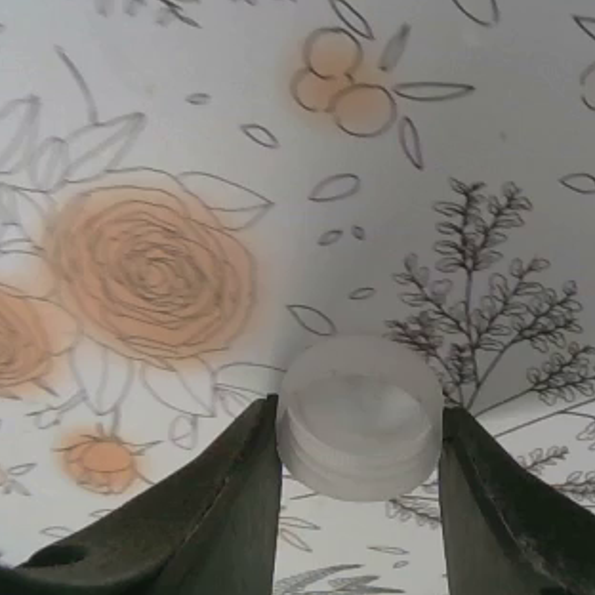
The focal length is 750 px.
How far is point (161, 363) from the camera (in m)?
0.152
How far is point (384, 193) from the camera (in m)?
0.125
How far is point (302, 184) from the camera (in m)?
0.125
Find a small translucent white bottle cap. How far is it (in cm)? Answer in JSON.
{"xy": [359, 407], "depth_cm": 14.0}
